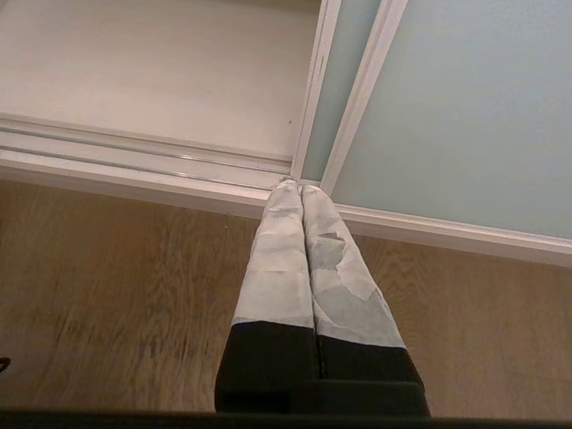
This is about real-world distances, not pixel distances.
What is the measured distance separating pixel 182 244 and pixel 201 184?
4.86 inches

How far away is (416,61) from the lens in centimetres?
41.9

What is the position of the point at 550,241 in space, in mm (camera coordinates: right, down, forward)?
(485, 50, 732)

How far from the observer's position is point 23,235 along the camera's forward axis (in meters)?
0.709

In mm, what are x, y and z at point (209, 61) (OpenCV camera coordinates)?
(-169, -336, 834)

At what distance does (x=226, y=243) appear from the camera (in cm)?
74.7

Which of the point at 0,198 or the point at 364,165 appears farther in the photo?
the point at 0,198

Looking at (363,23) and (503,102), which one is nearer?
(363,23)

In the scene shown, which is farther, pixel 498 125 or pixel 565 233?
pixel 565 233

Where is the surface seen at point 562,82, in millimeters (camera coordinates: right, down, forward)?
(297, -142, 431)

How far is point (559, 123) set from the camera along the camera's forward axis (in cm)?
48.3

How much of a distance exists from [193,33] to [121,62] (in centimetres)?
17.6

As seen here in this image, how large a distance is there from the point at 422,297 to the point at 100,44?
85.9 cm

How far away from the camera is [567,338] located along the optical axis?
2.437 ft

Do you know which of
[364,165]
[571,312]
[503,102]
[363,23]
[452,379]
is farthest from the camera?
[571,312]

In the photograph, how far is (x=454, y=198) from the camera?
647mm

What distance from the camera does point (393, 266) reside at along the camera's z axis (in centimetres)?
76.3

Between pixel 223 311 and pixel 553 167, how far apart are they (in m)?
0.558

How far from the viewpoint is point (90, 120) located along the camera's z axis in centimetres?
74.1

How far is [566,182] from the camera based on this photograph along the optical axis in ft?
1.913

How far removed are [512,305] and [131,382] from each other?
710 millimetres

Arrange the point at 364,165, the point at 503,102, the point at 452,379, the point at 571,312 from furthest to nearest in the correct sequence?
1. the point at 571,312
2. the point at 452,379
3. the point at 364,165
4. the point at 503,102

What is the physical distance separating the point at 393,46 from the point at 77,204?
2.130ft
